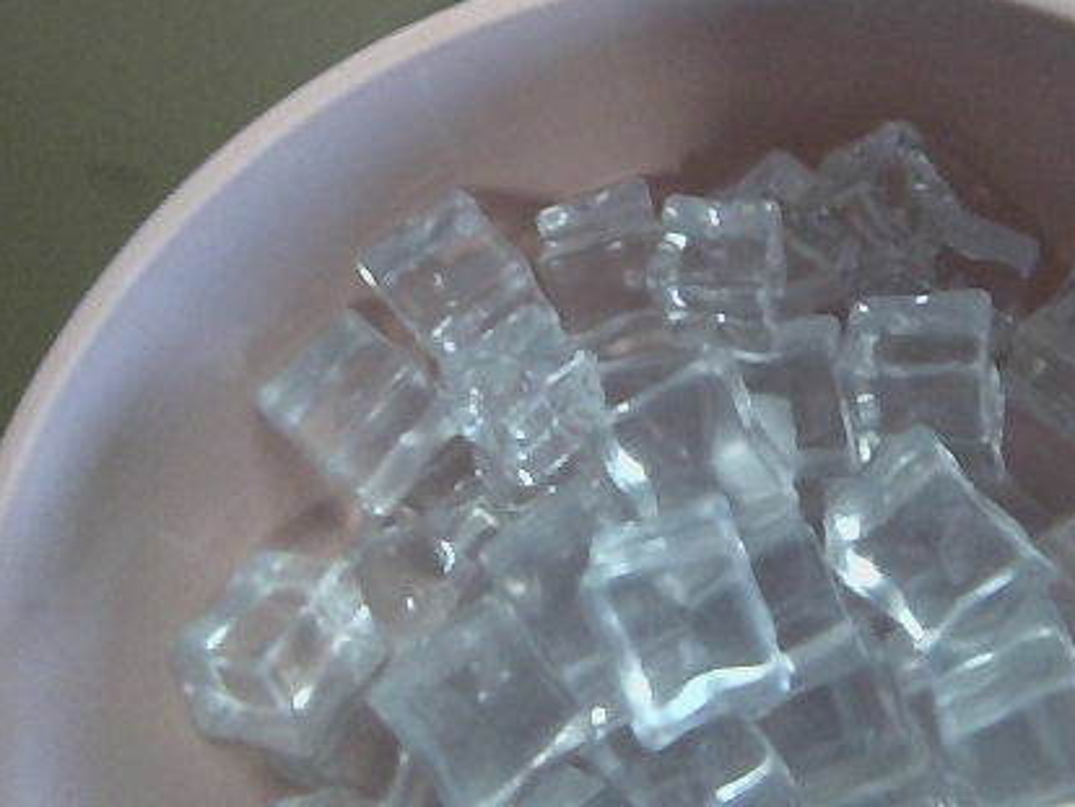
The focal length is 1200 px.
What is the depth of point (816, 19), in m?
0.159
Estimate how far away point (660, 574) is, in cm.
16.5
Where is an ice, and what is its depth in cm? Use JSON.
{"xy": [671, 595], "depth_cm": 16.4}
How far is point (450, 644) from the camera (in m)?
0.174
